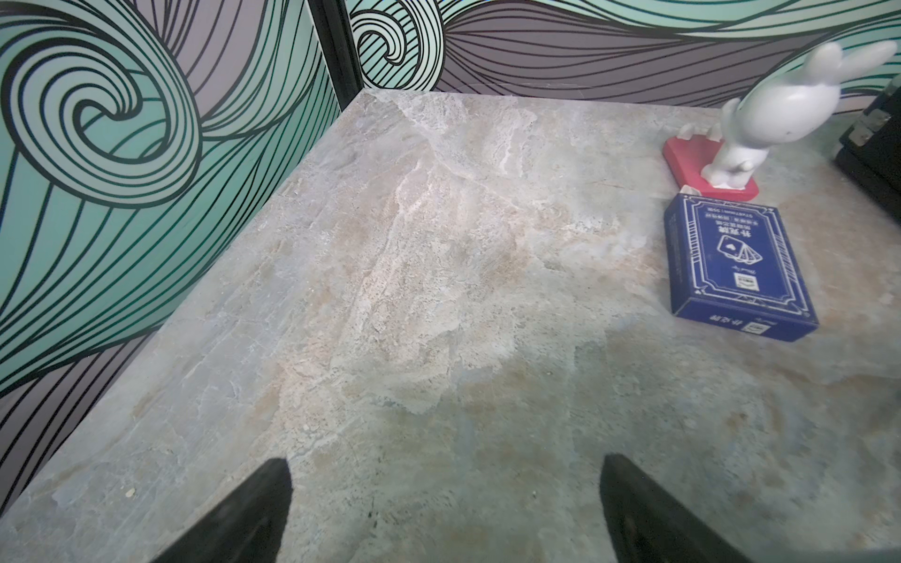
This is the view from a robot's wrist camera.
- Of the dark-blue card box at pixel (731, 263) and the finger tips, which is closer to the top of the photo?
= the dark-blue card box at pixel (731, 263)
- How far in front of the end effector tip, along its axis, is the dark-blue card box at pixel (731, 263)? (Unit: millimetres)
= 107
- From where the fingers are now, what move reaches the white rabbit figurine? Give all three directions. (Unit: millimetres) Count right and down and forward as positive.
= (201, -91, 149)
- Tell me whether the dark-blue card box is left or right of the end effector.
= right
